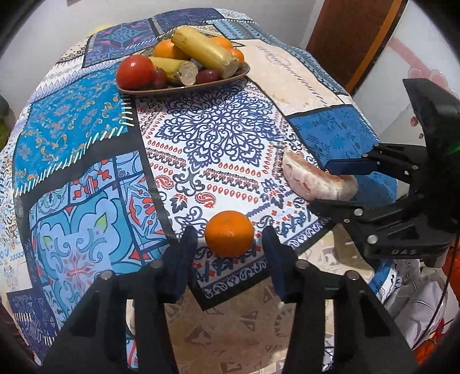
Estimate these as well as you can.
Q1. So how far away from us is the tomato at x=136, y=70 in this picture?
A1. 153 mm

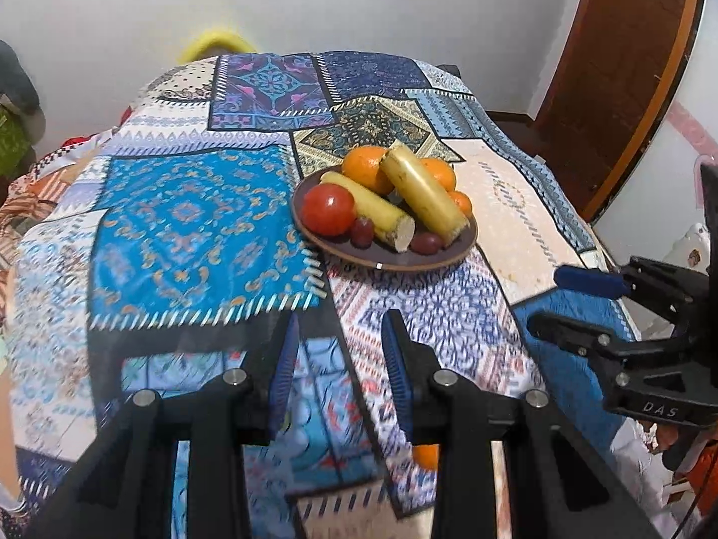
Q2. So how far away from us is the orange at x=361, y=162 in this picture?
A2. 322 mm

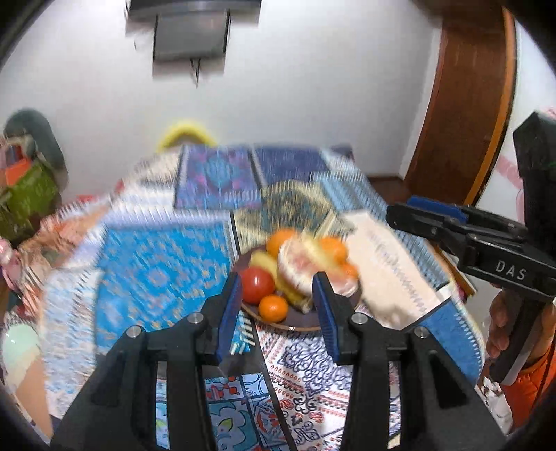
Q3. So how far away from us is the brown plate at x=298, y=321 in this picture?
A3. 241 mm

